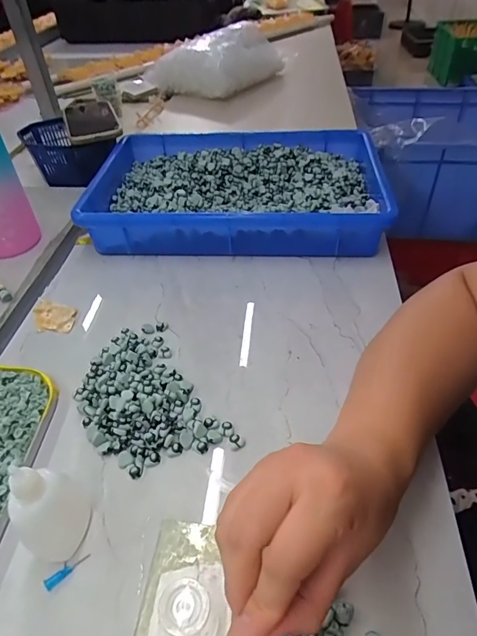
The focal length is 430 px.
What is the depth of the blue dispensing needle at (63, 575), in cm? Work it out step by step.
Endpoints: (46, 589), (90, 554)
Actual span ≈ 3.7 cm
Span in pixels = √((90 − 46)² + (589 − 554)²) = 56 px
Depth = focal length × actual span / span in pixels = 430 × 3.7 / 56 = 28.4 cm
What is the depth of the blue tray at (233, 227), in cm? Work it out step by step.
Endpoints: (71, 211), (398, 209)
Actual span ≈ 43.9 cm
Span in pixels = √((398 − 71)² + (211 − 209)²) = 327 px
Depth = focal length × actual span / span in pixels = 430 × 43.9 / 327 = 57.7 cm
